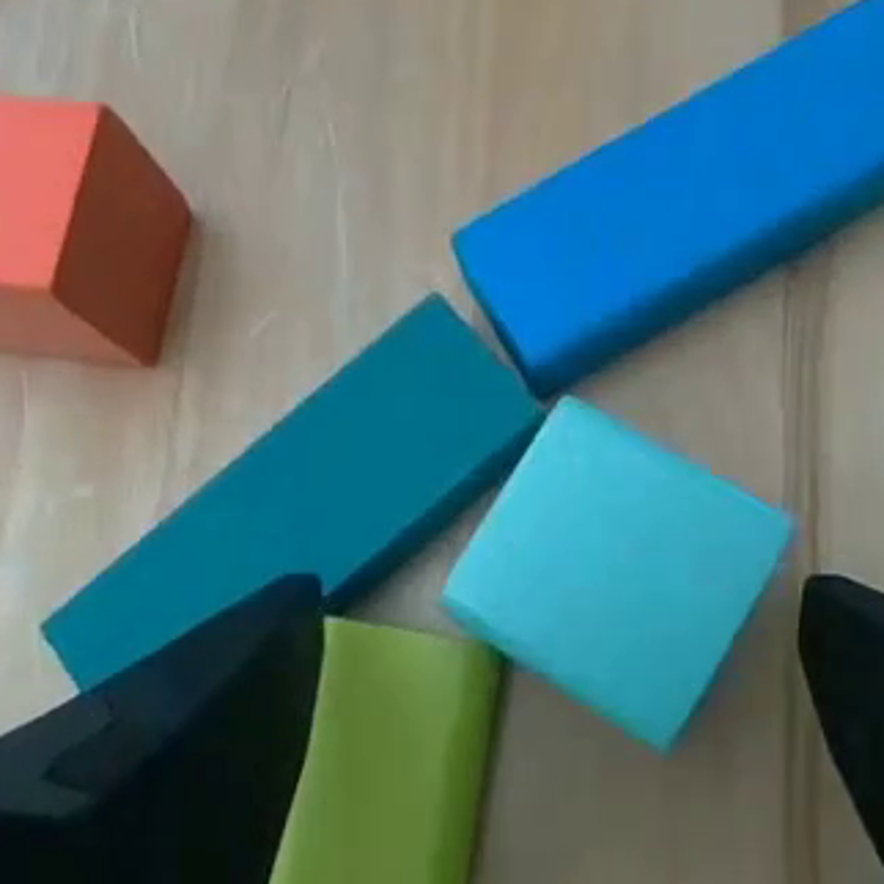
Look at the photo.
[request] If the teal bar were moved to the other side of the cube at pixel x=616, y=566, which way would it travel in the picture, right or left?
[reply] right
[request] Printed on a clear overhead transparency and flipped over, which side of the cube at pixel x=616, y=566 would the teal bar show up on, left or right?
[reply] right
